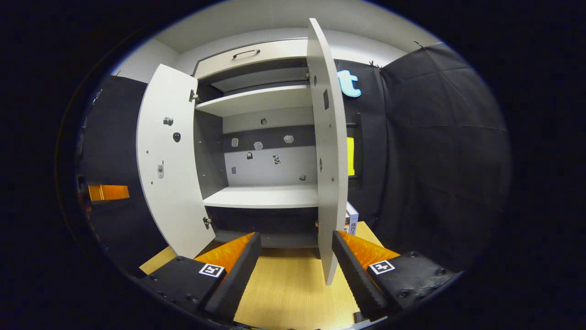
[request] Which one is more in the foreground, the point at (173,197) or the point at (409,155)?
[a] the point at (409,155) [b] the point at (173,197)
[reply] b
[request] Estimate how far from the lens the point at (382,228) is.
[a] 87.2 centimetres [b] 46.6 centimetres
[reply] a
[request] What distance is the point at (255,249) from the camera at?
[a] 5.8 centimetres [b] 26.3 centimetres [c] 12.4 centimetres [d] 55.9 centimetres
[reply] c
